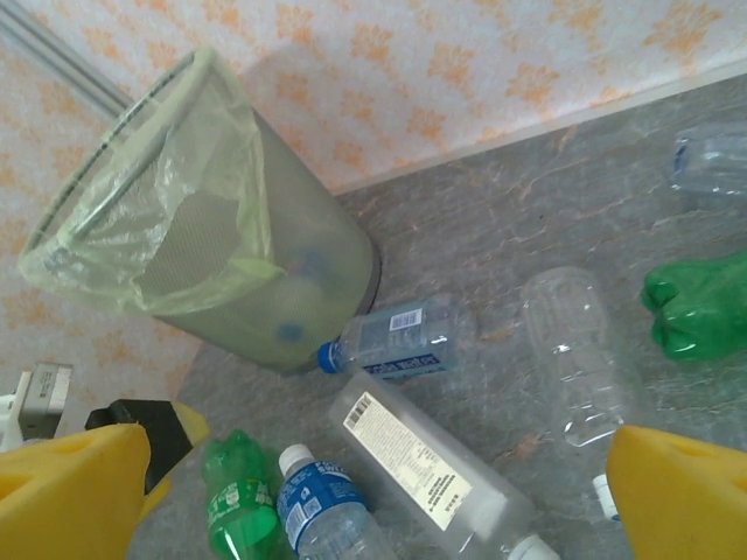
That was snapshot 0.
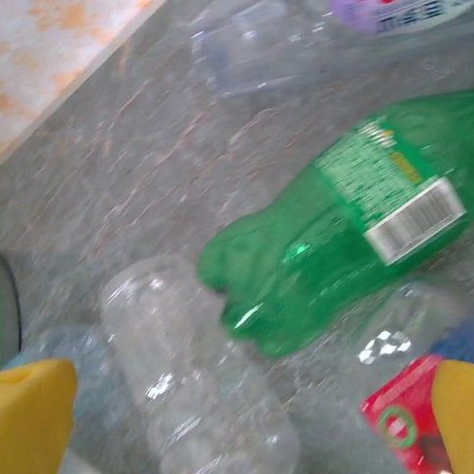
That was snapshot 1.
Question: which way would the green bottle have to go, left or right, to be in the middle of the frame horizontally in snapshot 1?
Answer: left

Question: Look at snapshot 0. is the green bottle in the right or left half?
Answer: left

